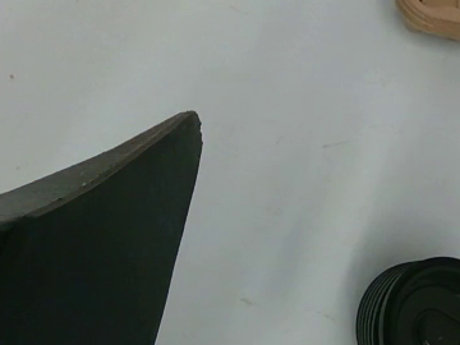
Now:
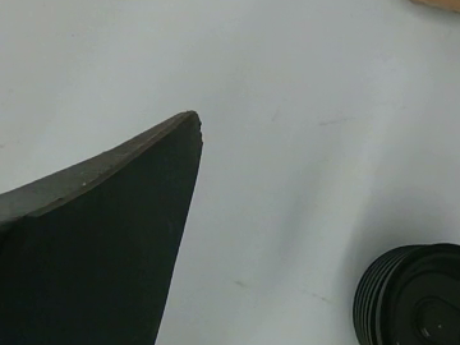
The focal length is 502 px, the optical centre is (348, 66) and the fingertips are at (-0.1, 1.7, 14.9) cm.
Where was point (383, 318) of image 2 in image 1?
[386, 331]
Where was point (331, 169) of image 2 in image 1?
[333, 190]
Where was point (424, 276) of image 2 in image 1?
[424, 289]
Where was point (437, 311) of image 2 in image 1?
[437, 323]
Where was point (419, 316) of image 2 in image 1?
[420, 328]
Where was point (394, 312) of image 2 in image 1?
[395, 325]
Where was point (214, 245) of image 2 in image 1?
[220, 265]
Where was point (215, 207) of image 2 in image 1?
[220, 228]
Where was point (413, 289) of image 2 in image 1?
[413, 302]
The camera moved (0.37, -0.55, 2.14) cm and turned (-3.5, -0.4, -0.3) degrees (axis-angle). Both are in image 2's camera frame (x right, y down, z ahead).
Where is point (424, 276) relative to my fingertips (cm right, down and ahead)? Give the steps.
In image 1: (424, 289)
Lens distortion: small
Without the rotation = (424, 289) rotated by (3.5, 0.4, 0.3) degrees = (425, 254)
Parallax in y = 254 - 276 = -22 px
Pixels from centre = 254 - 66 = 188 px
Depth = (focal length * move down - pixels from centre * move ahead) / parallax = (502 * (-0.55) - 188 * 2.14) / (-22) = (-276.1 - 402.32) / (-22) = -678.42 / (-22) = 30.8 cm
Right of the camera = (x - centre x) * depth / focal length = (424 - 348) * 30.8 / 502 = 4.7 cm
Down from the camera = (y - centre y) * depth / focal length = (276 - 66) * 30.8 / 502 = 12.9 cm
From the fingertips = (right, down, depth) - fingertips = (4.7, 12.9, 30.8) - (-0.1, 1.7, 14.9) = (4.8, 11.2, 15.9) cm
Is that point where the fingertips would close? no
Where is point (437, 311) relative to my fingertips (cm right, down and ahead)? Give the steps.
In image 1: (437, 323)
Lens distortion: small
Without the rotation = (437, 323) rotated by (3.5, 0.4, 0.3) degrees = (437, 286)
Parallax in y = 286 - 311 = -25 px
Pixels from centre = 286 - 66 = 220 px
Depth = (focal length * move down - pixels from centre * move ahead) / parallax = (502 * (-0.55) - 220 * 2.14) / (-25) = (-276.1 - 470.8) / (-25) = -746.9 / (-25) = 29.9 cm
Right of the camera: about 5.4 cm
Down from the camera: about 14.8 cm
From the fingertips = (right, down, depth) - fingertips = (5.4, 14.8, 29.9) - (-0.1, 1.7, 14.9) = (5.5, 13.1, 15.0) cm
Is that point where the fingertips would close? no
